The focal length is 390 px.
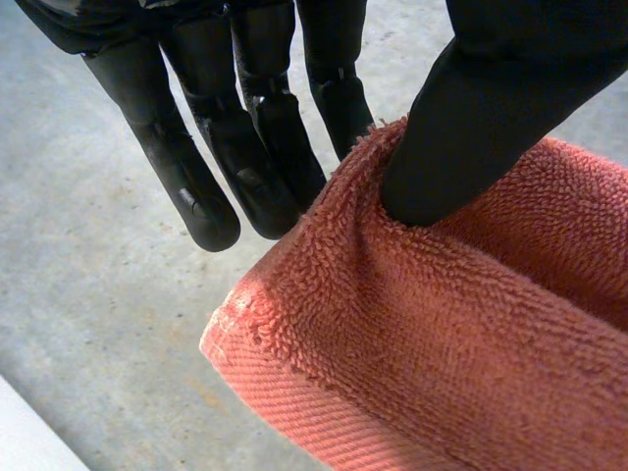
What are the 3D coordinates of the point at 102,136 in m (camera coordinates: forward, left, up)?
(0.897, 0.498, 0.239)

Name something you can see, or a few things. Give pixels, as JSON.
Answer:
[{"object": "towel", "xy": [442, 343]}]

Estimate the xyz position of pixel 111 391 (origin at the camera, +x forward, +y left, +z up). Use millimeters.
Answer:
(722, 385, -288)

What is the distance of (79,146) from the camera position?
0.892 metres

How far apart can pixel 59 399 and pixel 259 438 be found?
0.389m

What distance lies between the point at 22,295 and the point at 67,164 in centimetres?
30.5

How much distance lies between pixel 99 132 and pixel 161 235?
12.38 inches

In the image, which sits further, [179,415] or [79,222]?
[79,222]

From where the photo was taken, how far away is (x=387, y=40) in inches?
37.28

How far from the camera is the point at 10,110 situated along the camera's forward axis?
0.932 meters

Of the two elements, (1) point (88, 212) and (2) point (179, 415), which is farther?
(1) point (88, 212)

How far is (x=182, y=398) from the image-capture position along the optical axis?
71.2cm

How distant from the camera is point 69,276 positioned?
0.795m

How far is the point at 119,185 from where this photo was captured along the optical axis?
0.855 meters

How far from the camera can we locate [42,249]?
0.817 meters

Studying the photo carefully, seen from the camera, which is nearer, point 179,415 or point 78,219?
point 179,415

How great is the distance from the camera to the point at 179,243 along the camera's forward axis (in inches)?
31.76

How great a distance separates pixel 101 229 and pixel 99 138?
0.751ft
